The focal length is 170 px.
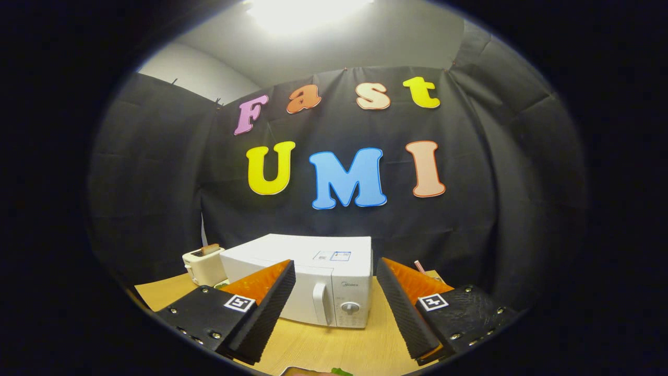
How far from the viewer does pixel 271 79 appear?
1.79 metres

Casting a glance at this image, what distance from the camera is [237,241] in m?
0.90

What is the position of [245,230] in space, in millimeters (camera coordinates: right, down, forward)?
(-561, 244, 890)

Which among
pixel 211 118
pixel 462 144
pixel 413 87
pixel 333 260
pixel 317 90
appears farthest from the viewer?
pixel 211 118

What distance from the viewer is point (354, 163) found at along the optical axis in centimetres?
76.8

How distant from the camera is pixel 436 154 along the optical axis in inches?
26.91

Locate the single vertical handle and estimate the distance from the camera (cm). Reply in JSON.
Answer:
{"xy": [321, 304], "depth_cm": 30.1}

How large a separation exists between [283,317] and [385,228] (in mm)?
574

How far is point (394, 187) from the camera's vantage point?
2.369ft

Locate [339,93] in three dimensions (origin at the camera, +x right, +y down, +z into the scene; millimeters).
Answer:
(1, -653, 808)

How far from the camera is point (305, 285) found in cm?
32.5

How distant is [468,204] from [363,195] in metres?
0.50

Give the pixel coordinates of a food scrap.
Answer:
(342, 372)

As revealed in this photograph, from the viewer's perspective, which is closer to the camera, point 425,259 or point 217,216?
point 425,259

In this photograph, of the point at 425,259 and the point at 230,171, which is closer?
the point at 425,259

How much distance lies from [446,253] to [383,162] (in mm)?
569

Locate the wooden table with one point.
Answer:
[334, 350]

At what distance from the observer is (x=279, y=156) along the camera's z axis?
860 millimetres

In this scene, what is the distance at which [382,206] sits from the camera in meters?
0.73

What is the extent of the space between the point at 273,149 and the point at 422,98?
892 millimetres
